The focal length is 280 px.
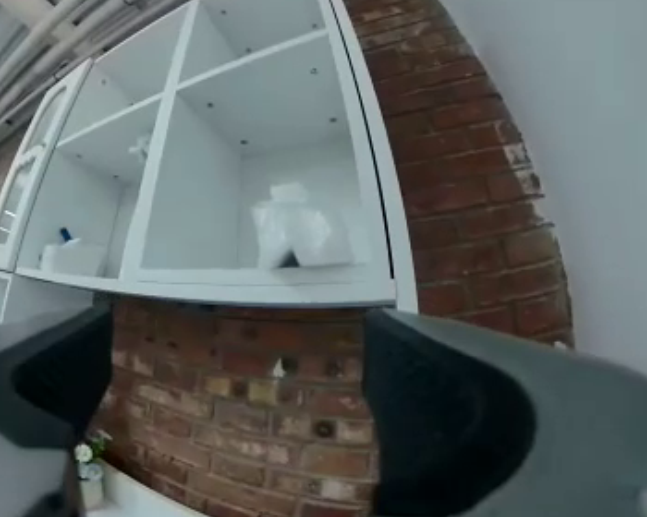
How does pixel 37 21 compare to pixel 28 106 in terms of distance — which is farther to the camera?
pixel 28 106

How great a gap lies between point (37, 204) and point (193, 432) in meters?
0.62

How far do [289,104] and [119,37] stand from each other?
133.2 centimetres

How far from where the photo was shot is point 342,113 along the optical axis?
0.45m

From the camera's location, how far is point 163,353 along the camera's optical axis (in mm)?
603

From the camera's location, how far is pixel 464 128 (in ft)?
1.79

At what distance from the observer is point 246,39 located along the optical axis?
0.52 m

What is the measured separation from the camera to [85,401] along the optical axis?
58 mm

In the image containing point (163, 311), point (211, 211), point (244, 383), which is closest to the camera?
point (211, 211)

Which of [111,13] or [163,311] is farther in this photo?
[111,13]

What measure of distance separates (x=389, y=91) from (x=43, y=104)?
106.9 centimetres

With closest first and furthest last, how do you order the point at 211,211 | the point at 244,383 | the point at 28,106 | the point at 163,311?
the point at 211,211 < the point at 244,383 < the point at 163,311 < the point at 28,106

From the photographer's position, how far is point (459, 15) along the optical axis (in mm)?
545

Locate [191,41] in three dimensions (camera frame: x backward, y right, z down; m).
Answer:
(-0.368, -0.225, -0.395)

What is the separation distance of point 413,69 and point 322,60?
0.39 metres

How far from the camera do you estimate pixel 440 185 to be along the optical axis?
54.2 centimetres

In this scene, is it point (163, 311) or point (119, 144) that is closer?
point (119, 144)

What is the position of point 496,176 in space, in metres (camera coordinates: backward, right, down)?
(-0.520, 0.341, -0.137)

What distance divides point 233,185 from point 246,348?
331 millimetres

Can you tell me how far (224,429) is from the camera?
0.55 m

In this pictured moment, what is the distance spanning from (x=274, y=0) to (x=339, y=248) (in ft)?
1.91

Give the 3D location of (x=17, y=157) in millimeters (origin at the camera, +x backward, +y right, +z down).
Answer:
(-466, -884, -237)

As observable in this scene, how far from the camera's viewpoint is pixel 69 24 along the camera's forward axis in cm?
71.7
